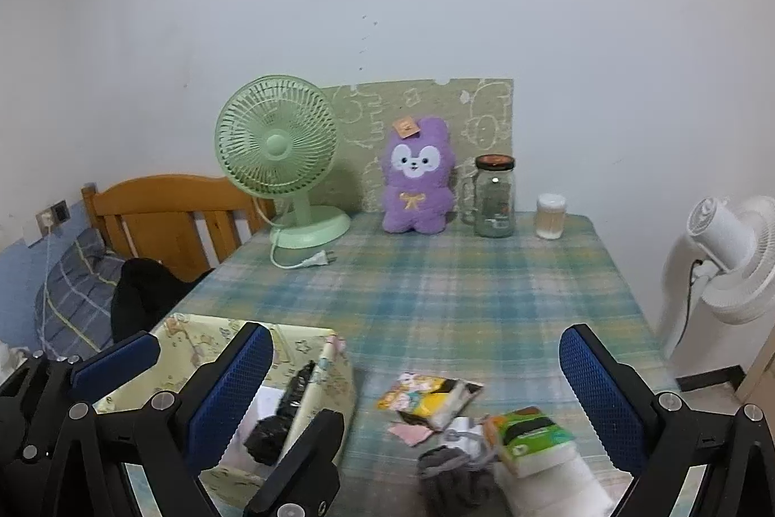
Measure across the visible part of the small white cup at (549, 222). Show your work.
True size ~ 8.5 cm
Edge pixels: (547, 239), (553, 193)
Size in pixels = sqrt((553 - 547)**2 + (239 - 193)**2) = 46 px
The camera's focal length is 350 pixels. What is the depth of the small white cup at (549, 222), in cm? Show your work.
Distance from the camera = focal length * true size / size in pixels = 350 * 8.5 / 46 = 64.7 cm
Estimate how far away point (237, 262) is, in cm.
59.8
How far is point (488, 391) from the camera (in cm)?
32.3
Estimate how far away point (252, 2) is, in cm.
59.9
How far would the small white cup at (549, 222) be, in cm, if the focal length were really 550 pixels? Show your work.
Distance from the camera = focal length * true size / size in pixels = 550 * 8.5 / 46 = 101.6 cm
